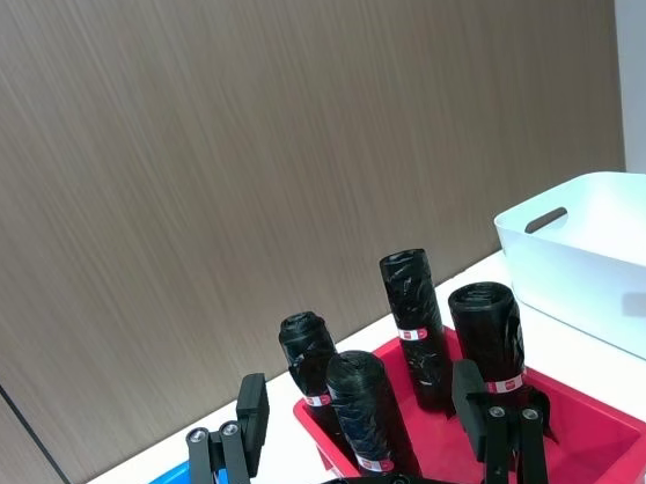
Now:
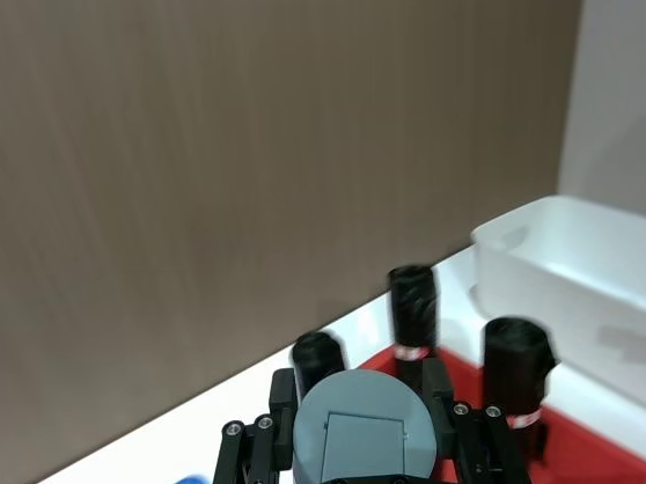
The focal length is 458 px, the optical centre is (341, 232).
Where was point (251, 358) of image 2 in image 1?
hidden
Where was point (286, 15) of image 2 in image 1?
[278, 47]
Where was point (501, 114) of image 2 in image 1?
[530, 100]
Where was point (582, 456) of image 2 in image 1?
[586, 424]
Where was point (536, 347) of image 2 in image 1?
[499, 305]
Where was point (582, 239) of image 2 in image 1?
[630, 213]
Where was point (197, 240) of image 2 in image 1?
[226, 251]
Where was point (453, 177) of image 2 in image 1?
[484, 170]
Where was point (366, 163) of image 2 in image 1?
[382, 167]
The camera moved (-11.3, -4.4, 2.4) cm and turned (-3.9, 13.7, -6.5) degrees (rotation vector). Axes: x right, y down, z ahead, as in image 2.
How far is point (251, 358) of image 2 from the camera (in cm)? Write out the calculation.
In image 1: hidden, so can't triangulate
Depth ≈ 56.8 cm
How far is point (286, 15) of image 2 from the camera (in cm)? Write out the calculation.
In image 1: (278, 47)
Lens distortion: small
With the camera's turn undone = (278, 47) rotated by (3.9, -13.7, 6.5) degrees = (182, -16)
Parallax in x = 182 - 286 = -104 px
Pixels from centre = 182 - 341 = -159 px
Depth = (focal length × move right - pixels from centre × move ahead) / parallax = (458 × (-11.3) - (-159) × 2.4) / (-104) = (-5175.4 - (-381.6)) / (-104) = -4793.8 / (-104) = 46.1 cm
